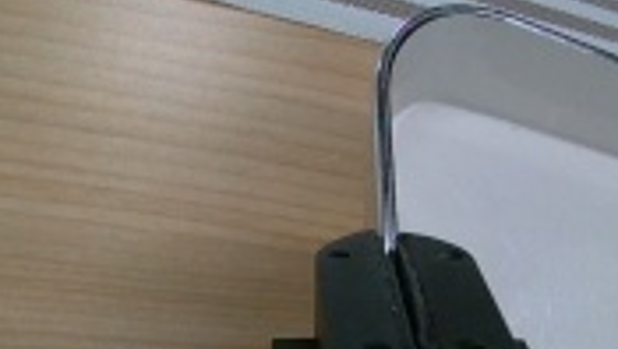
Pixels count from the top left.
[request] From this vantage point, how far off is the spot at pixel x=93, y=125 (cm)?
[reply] About 16.1 centimetres
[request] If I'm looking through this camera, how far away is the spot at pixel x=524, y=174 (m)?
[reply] About 0.170 metres
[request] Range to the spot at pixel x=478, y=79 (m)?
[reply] About 0.169 metres
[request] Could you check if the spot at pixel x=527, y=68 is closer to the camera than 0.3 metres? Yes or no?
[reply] Yes
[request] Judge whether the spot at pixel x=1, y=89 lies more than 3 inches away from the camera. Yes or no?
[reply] Yes
